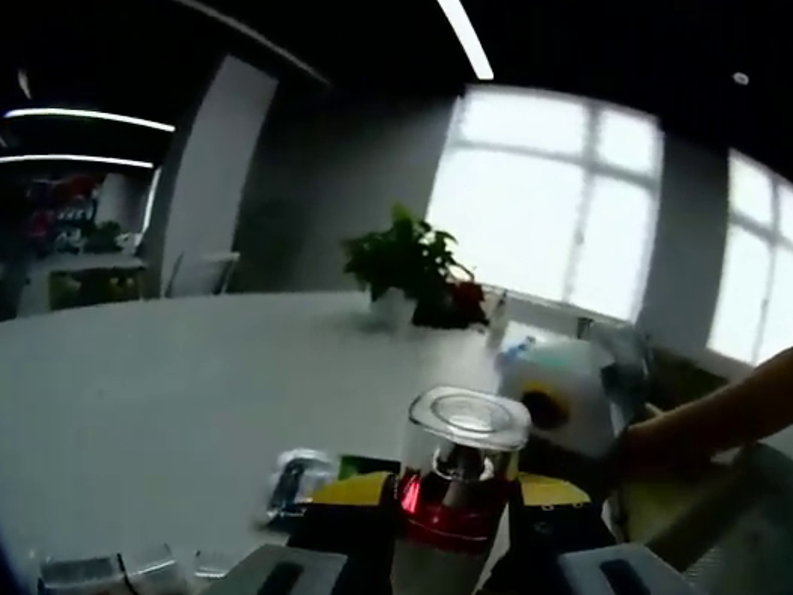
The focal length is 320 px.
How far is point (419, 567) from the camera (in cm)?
9.4
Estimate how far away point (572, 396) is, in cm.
14.2
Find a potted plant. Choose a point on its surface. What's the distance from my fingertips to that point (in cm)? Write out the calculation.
Where the fingertips would meet: at (435, 462), depth: about 12.4 cm
Potted plant: at (404, 262), depth: about 90.0 cm
Ahead = object depth - fingertip depth = 90.0 - 12.4 = 77.6 cm
Right of the fingertips: about -10.7 cm
Down from the fingertips: about -27.2 cm
Distance = sqrt(ahead^2 + right^2 + down^2) = sqrt(77.6^2 + (-10.7)^2 + (-27.2)^2) = 82.9 cm
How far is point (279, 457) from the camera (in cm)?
27.5
